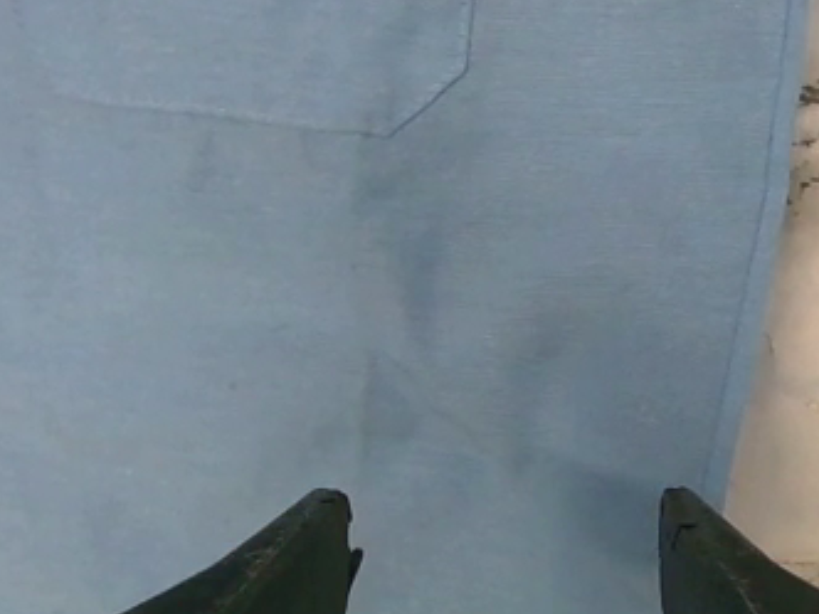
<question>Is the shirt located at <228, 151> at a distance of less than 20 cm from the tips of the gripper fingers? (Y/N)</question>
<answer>Y</answer>
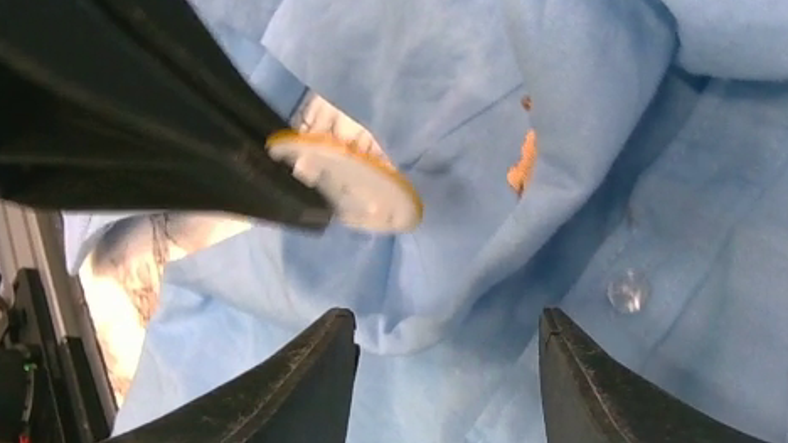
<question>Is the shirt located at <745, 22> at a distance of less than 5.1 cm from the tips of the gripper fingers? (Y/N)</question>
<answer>N</answer>
